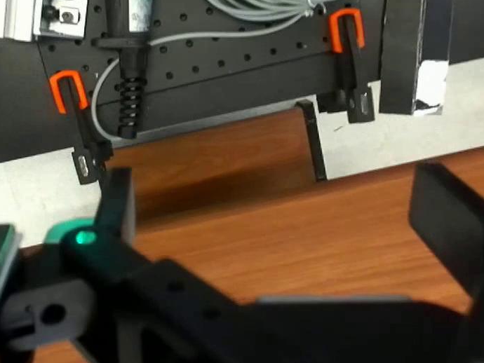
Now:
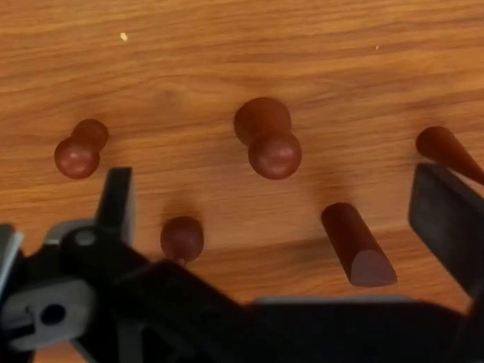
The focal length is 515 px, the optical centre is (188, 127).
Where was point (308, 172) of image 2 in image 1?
out of view
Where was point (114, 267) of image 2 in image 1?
on the gripper
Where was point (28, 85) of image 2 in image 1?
hidden
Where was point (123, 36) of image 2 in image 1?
hidden
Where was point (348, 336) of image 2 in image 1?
on the gripper
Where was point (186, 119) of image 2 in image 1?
hidden
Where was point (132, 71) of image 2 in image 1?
hidden
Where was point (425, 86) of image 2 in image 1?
hidden
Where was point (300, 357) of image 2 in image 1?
on the gripper
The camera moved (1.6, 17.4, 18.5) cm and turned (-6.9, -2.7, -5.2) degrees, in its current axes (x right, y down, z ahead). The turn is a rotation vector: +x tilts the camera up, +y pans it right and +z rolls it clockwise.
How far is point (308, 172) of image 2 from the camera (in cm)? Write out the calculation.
Match in image 1: out of view, so can't triangulate
Estimated depth: about 37.3 cm
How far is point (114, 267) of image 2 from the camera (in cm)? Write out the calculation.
Match in image 1: it moves with the camera, so can't triangulate
Estimated depth: about 10.3 cm
